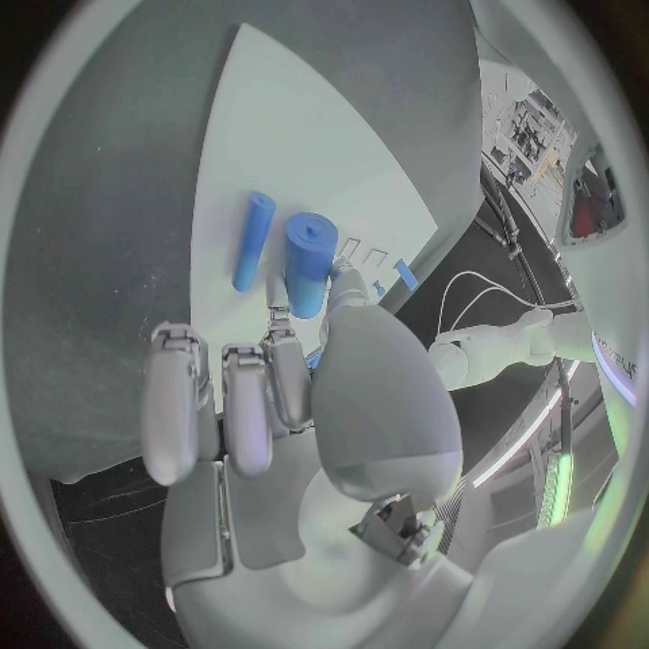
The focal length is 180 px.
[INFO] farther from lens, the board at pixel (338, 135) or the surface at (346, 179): the surface at (346, 179)
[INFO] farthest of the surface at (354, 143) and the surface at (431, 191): the surface at (431, 191)
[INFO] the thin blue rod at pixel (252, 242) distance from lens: 0.090 metres
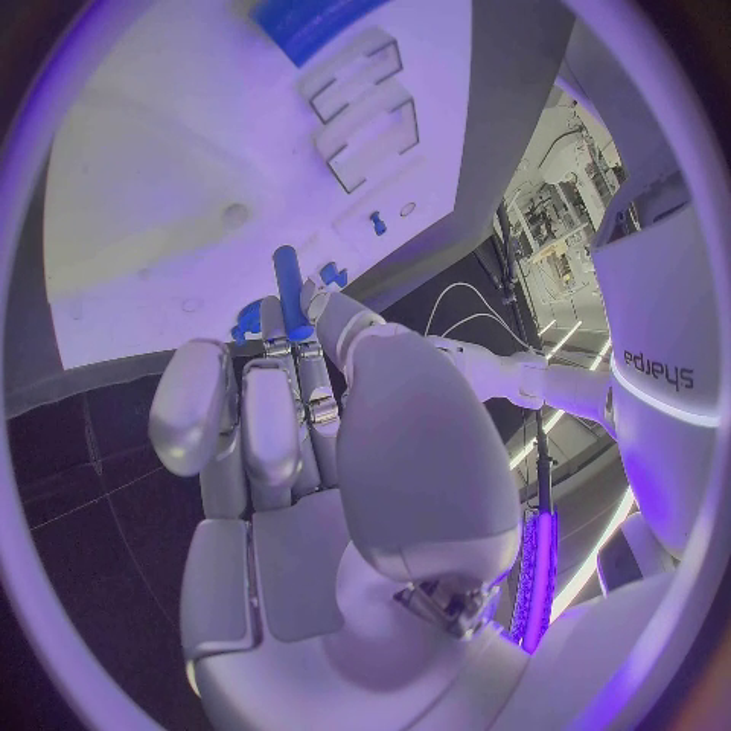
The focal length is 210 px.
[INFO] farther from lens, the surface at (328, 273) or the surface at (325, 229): the surface at (328, 273)
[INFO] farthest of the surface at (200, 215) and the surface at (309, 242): the surface at (309, 242)
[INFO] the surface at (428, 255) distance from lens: 0.449 metres
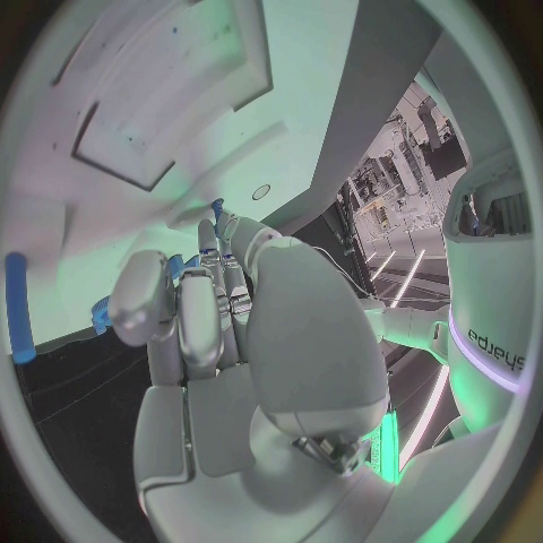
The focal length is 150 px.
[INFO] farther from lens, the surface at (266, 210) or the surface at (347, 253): the surface at (347, 253)
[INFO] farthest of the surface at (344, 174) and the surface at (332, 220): the surface at (332, 220)
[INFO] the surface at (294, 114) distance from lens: 0.086 metres
